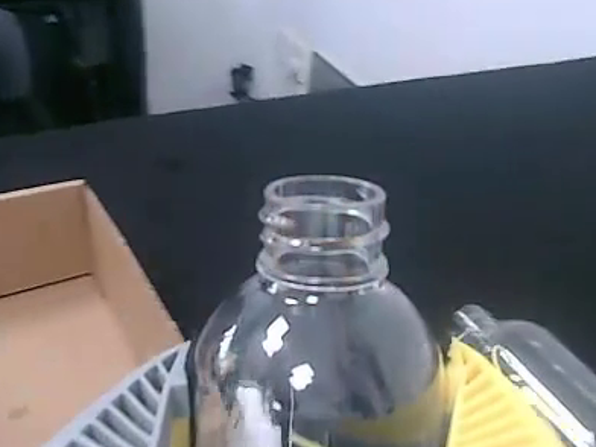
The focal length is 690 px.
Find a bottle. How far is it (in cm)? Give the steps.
Pixel: (320, 362)
Edges: (196, 409), (441, 402)
Span in pixels = sqrt((441 - 196)^2 + (409 - 402)^2) = 245 px
Real span: about 4.0 cm
Depth = focal length * real span / span in pixels = 690 * 4.0 / 245 = 11.3 cm
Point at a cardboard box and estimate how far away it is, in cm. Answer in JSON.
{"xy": [5, 307], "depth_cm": 34.6}
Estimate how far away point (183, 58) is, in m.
1.482
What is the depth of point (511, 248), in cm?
42.0
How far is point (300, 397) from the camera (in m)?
0.106
